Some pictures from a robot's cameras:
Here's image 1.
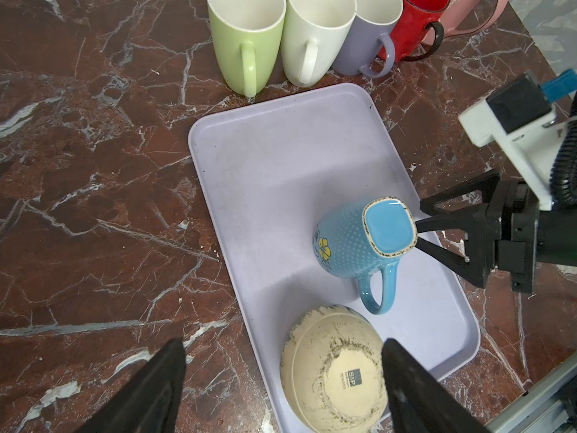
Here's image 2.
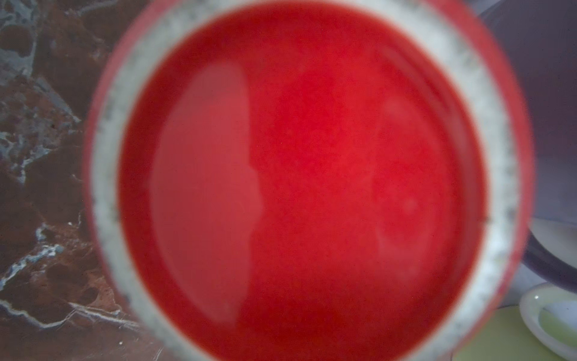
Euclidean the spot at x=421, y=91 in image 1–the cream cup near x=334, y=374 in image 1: 41.9 centimeters
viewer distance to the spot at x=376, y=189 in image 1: 34.2 centimeters
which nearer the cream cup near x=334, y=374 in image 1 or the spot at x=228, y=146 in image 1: the cream cup near x=334, y=374 in image 1
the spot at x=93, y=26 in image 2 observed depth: 11.4 centimeters
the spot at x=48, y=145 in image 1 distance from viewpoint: 27.9 centimeters
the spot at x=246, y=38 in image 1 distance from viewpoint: 24.5 centimeters
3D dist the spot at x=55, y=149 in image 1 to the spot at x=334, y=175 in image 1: 34.0 centimeters
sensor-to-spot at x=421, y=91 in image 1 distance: 40.5 centimeters
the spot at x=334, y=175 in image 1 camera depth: 33.5 centimeters
